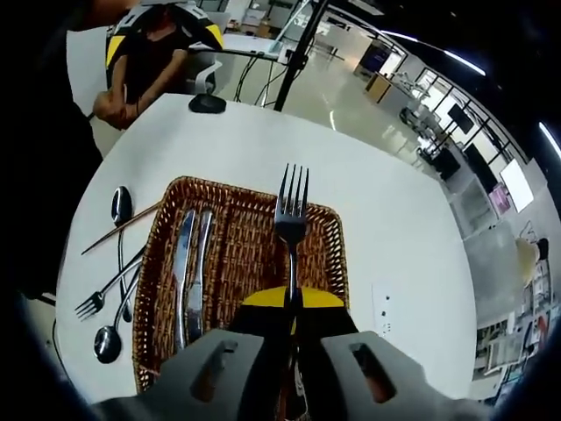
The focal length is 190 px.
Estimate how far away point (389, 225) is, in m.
0.384
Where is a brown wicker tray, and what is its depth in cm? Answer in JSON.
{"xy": [246, 262], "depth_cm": 23.9}
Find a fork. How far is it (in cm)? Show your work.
Position in the image: (289, 215)
Opposite edges: (277, 234), (304, 235)
Span in pixels = sqrt((304 - 277)^2 + (235 - 234)^2) = 27 px
Physical span: about 2.0 cm
Distance from the camera = focal length * physical span / span in pixels = 190 * 2.0 / 27 = 14.1 cm
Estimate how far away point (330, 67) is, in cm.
455.2
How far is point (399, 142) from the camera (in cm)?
309.6
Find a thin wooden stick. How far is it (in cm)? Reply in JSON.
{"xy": [154, 206], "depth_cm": 23.0}
